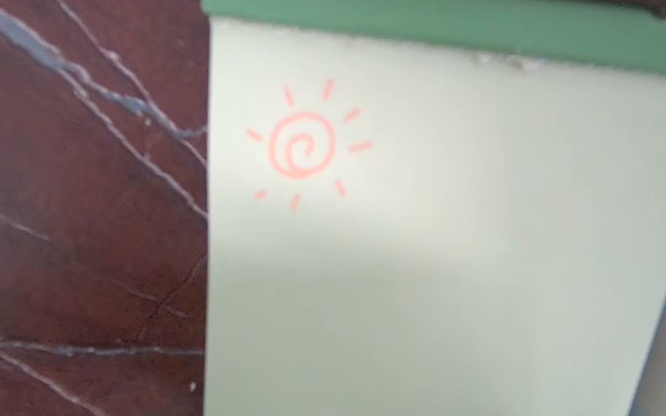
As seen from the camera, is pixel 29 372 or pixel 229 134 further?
pixel 29 372

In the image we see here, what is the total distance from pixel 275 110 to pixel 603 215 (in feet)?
0.21

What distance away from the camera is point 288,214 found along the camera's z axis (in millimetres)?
79

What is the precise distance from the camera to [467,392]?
0.08 m

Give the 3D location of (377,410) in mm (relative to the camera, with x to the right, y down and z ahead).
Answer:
(10, 41, 84)

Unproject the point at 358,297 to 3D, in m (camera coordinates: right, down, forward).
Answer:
(0.005, 0.017, 0.081)

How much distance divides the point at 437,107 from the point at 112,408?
0.10 meters

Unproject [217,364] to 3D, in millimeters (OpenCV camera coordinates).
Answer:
(-23, 30, 84)

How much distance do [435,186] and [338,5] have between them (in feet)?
0.11

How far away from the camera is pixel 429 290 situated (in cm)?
8.0

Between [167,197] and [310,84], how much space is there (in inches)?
1.62

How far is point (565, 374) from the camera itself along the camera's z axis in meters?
0.08

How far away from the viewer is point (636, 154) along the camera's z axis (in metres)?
0.07

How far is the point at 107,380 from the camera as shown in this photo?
0.10 metres

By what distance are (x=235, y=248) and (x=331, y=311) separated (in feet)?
0.07

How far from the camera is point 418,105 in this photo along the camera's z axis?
0.244 ft

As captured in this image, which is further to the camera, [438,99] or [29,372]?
[29,372]

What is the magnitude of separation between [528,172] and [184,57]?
71 millimetres

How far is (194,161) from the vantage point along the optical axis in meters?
0.09

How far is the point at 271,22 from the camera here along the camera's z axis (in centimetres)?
7.0
